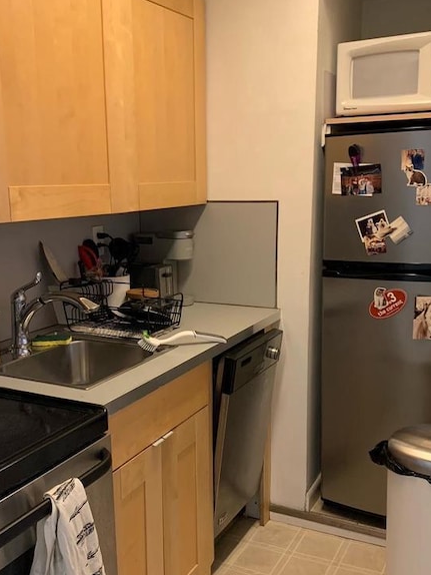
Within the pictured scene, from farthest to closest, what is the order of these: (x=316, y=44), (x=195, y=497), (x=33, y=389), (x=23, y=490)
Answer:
(x=316, y=44), (x=195, y=497), (x=33, y=389), (x=23, y=490)

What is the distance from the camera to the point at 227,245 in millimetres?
2740

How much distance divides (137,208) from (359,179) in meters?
0.84

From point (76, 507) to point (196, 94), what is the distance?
179 centimetres

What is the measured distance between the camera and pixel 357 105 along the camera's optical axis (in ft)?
8.09

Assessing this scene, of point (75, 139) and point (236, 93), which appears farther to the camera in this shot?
point (236, 93)

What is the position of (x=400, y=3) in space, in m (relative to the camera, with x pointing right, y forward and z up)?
(0.81, 2.92, 1.24)

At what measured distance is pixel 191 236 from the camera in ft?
8.98

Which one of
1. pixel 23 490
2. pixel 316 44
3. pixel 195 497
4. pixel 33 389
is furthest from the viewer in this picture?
pixel 316 44

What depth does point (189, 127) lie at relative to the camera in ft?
8.41

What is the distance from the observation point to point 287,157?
2.56 m

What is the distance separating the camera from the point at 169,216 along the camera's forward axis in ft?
9.33

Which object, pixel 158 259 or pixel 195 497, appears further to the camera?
pixel 158 259

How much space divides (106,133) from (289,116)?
827mm

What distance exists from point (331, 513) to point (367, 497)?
202 millimetres

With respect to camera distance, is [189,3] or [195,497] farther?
[189,3]

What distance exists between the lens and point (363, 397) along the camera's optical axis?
2.52 metres

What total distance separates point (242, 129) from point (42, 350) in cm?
124

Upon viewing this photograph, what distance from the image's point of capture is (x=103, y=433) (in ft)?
4.98

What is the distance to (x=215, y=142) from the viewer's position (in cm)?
270

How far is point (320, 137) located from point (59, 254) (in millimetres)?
1103

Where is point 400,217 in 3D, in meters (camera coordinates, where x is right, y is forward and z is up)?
(0.67, 2.38, 0.25)

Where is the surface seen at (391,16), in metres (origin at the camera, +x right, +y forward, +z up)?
(0.78, 2.95, 1.20)
